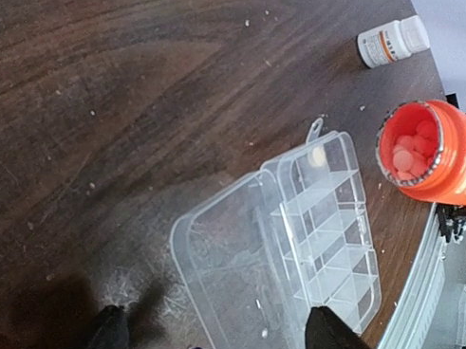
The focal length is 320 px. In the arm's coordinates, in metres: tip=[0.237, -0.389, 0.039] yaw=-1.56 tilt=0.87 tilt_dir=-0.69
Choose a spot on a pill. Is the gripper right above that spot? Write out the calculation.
Pill: pixel (402, 161)
Where the gripper would land: (170, 305)
Error right in the picture ≈ 0.092 m
Error up in the picture ≈ 0.060 m
Picture right, in the arm's axes = (cos(yaw), sin(yaw)) = (cos(-1.56), sin(-1.56)) = (0.011, -1.000)
Picture up, in the arm's axes = (-sin(yaw), cos(yaw)) = (1.000, 0.011)
Move = error right * picture right + error up * picture up = 0.092 * (0.011, -1.000) + 0.060 * (1.000, 0.011) = (0.061, -0.091) m
New position = tip + move = (0.237, -0.389) + (0.061, -0.091) = (0.298, -0.480) m
Distance to move = sqrt(0.061^2 + (-0.091)^2) = 0.110 m
Lined up (within 0.02 m)? 0.110 >= 0.02, so no
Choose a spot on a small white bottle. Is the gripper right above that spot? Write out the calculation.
Small white bottle: pixel (390, 43)
Where the gripper would land: (170, 305)
Error right in the picture ≈ 0.170 m
Error up in the picture ≈ 0.170 m
Picture right, in the arm's axes = (cos(yaw), sin(yaw)) = (cos(-1.56), sin(-1.56)) = (0.011, -1.000)
Picture up, in the arm's axes = (-sin(yaw), cos(yaw)) = (1.000, 0.011)
Move = error right * picture right + error up * picture up = 0.170 * (0.011, -1.000) + 0.170 * (1.000, 0.011) = (0.172, -0.168) m
New position = tip + move = (0.237, -0.389) + (0.172, -0.168) = (0.409, -0.557) m
Distance to move = sqrt(0.172^2 + (-0.168)^2) = 0.240 m
Lined up (within 0.02 m)? 0.240 >= 0.02, so no
